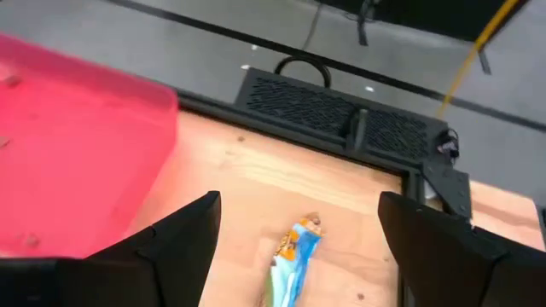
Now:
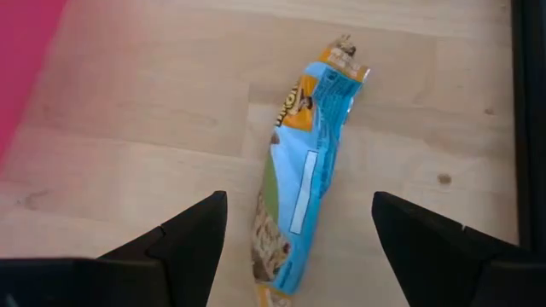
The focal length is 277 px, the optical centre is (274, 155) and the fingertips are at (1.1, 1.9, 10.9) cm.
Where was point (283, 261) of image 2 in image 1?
out of view
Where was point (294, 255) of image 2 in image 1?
out of view
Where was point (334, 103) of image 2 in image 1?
[307, 247]
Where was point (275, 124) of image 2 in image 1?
[274, 254]
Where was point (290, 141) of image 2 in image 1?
[282, 265]
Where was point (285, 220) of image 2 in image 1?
out of view
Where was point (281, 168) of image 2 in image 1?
[277, 282]
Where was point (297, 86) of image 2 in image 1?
[288, 234]
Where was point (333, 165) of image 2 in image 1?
[303, 281]
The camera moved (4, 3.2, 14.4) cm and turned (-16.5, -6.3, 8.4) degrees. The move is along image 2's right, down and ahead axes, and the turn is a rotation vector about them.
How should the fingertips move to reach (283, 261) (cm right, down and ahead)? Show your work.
In image 1: out of view, so can't triangulate
Depth ≈ 12.4 cm
Right of the camera = (x - centre x) · depth / focal length = (283 - 274) · 12.4 / 277 = 0.4 cm
Down from the camera = (y - centre y) · depth / focal length = (261 - 155) · 12.4 / 277 = 4.7 cm
Offset = (right, down, depth) - fingertips = (0.4, 4.7, 12.4) - (1.1, 1.9, 10.9) = (-0.7, 2.8, 1.5) cm
Would closing now pinch that exact spot? no
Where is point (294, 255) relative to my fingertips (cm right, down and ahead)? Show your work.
In image 1: out of view, so can't triangulate
Depth ≈ 12.5 cm
Right of the camera = (x - centre x) · depth / focal length = (294 - 274) · 12.5 / 277 = 0.9 cm
Down from the camera = (y - centre y) · depth / focal length = (255 - 155) · 12.5 / 277 = 4.5 cm
Offset = (right, down, depth) - fingertips = (0.9, 4.5, 12.5) - (1.1, 1.9, 10.9) = (-0.2, 2.6, 1.6) cm
Would closing now pinch that exact spot? no
